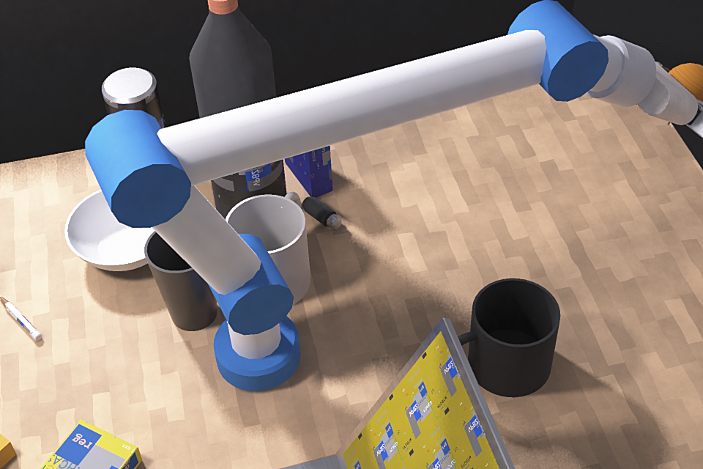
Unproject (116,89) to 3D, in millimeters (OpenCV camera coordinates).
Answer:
(-282, -174, 1288)

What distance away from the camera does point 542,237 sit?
4.165ft

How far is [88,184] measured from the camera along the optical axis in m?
1.35

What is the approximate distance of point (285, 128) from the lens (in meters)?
0.93

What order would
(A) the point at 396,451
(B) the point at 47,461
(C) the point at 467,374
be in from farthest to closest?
(B) the point at 47,461 > (A) the point at 396,451 > (C) the point at 467,374

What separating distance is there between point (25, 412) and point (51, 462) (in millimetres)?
94

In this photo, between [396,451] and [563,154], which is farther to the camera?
[563,154]

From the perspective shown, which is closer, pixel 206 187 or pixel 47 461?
pixel 47 461

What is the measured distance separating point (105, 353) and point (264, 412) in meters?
0.20

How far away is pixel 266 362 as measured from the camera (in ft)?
3.66

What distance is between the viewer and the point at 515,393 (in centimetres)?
111.4

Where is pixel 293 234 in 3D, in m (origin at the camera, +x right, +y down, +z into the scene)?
(-0.066, 0.000, 1.225)

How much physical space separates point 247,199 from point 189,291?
0.422ft

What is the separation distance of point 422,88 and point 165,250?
0.36 meters

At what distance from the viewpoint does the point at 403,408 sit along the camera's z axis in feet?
3.22

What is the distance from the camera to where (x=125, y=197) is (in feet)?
2.86

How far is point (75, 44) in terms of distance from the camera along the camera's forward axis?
151.5 centimetres
